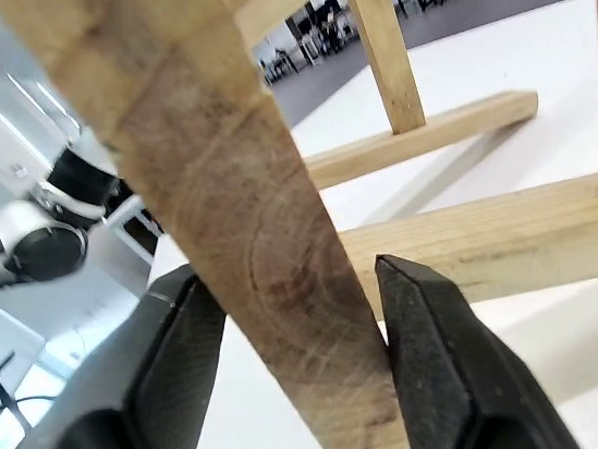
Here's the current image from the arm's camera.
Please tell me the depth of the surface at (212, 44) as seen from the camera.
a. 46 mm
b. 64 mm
b. 64 mm
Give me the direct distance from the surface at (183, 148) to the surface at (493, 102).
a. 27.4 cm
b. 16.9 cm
a. 27.4 cm
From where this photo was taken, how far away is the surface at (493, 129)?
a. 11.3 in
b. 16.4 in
a. 11.3 in
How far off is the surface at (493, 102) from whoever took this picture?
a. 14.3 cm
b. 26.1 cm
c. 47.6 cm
b. 26.1 cm
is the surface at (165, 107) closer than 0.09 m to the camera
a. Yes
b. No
a. Yes
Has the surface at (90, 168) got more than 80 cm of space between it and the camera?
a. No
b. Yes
a. No
